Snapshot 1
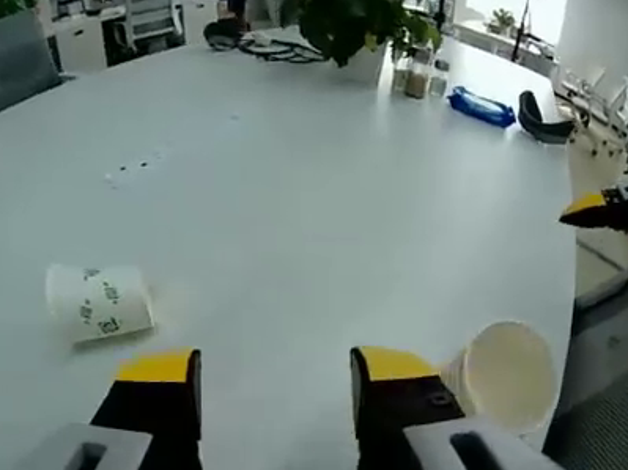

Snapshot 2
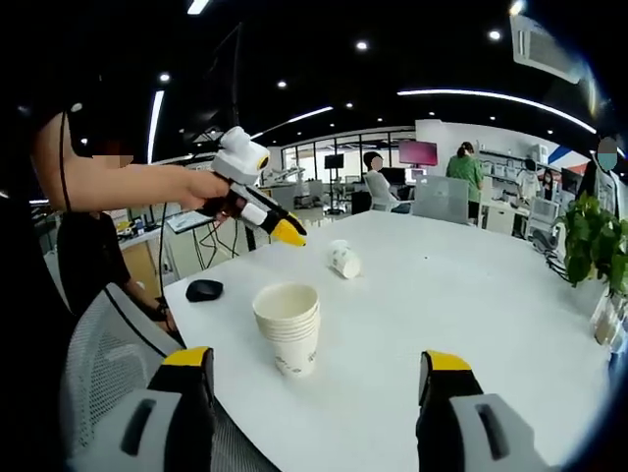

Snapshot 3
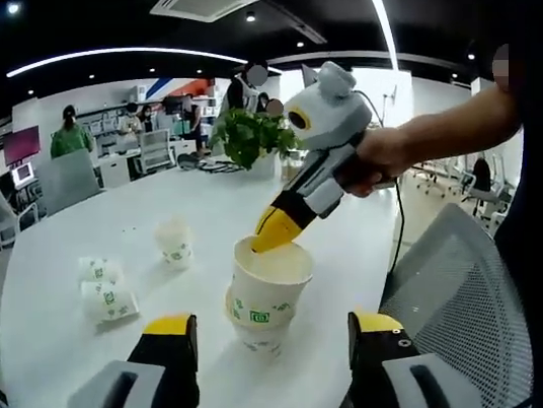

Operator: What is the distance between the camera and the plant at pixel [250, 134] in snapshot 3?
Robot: 76.8 centimeters
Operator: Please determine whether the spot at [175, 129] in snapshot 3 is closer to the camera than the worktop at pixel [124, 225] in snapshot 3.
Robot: no
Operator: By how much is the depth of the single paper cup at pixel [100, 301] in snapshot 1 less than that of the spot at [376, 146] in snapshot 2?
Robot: 477.1 centimeters
